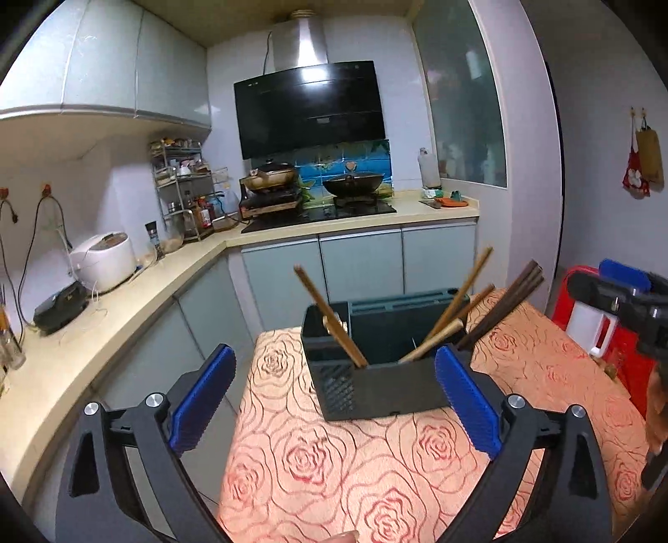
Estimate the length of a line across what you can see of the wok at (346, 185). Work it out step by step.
True span ≈ 28.9 cm
Edges: (324, 188), (381, 182)
Apparent span = √((381 − 324)² + (188 − 182)²) = 57 px
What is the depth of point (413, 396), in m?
0.31
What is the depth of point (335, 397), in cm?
31.3
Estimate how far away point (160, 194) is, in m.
1.11
